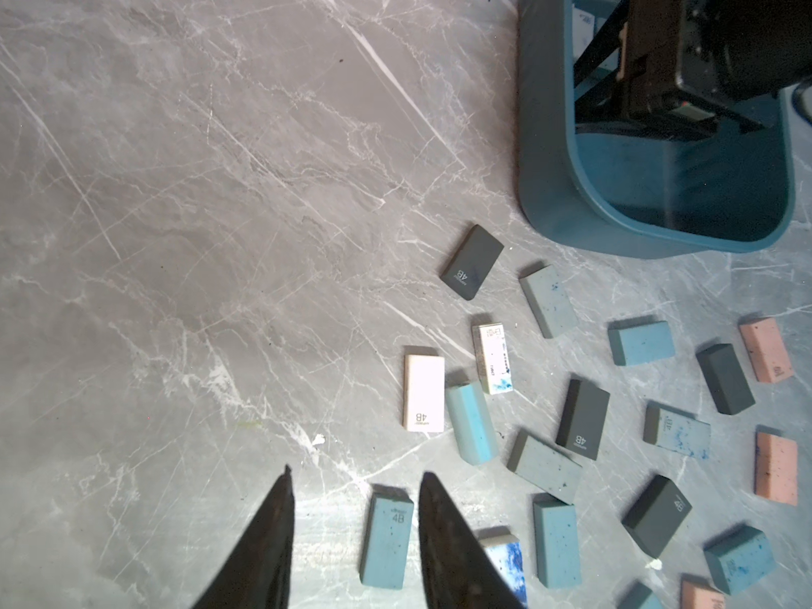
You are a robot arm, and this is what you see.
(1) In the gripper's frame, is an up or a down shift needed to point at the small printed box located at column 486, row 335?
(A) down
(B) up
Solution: A
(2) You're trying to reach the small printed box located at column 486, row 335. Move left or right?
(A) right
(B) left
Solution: A
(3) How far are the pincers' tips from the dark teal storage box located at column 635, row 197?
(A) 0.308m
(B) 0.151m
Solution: A
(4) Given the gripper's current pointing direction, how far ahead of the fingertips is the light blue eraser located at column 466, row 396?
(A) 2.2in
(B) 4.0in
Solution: B
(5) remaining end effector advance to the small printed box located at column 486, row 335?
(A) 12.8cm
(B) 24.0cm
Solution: A
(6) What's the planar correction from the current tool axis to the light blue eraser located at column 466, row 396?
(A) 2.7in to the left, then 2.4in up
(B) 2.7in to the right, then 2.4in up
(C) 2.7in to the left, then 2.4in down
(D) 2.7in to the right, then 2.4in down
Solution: D
